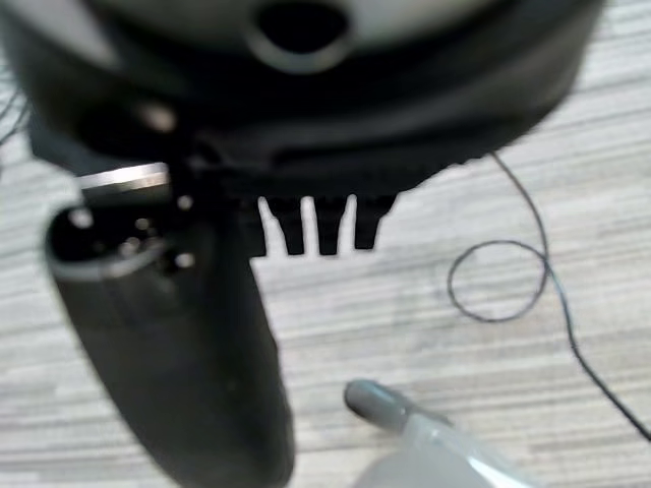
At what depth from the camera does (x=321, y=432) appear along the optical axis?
586 mm

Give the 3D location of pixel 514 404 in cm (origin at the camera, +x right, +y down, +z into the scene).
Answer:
(33.1, 26.4, 53.8)

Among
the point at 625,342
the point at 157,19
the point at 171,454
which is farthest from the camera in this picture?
the point at 625,342

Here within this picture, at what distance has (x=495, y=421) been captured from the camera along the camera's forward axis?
53.8 cm

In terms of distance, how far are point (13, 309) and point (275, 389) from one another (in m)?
1.178

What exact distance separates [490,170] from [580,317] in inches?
12.60

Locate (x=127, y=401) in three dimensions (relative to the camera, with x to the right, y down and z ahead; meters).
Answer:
(-0.042, 0.032, 0.065)

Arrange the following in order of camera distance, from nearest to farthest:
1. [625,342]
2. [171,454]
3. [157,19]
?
1. [157,19]
2. [171,454]
3. [625,342]

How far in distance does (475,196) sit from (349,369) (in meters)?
0.431

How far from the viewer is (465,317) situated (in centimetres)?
58.3

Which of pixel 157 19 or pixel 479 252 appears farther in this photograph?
pixel 479 252

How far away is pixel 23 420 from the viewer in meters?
0.757

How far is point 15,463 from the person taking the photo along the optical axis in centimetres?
73.3

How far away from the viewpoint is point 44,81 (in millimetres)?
46

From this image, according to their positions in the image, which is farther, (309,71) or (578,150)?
(578,150)

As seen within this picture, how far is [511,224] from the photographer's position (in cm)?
60.4

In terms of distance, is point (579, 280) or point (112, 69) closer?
point (112, 69)

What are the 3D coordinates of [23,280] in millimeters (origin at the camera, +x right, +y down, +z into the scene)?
(-872, 78, 884)

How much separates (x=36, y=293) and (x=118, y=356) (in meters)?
1.110

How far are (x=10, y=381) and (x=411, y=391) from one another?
1.026 m

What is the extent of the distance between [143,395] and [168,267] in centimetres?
3.1

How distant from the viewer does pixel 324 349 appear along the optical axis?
62.0 cm

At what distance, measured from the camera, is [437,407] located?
22.01 inches
